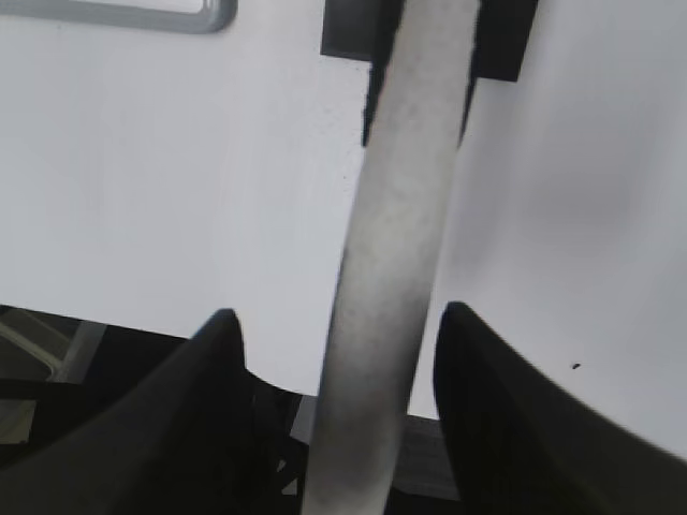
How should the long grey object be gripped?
Close the fingers gently on its two long sides, near the middle.
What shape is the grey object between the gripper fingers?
Long, narrow strip
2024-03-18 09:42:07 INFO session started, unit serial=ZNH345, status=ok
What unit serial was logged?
The logged unit serial is ZNH345.
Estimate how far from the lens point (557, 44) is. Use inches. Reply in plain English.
Along the camera's viewing axis, point (557, 44) is 7.9 inches out.
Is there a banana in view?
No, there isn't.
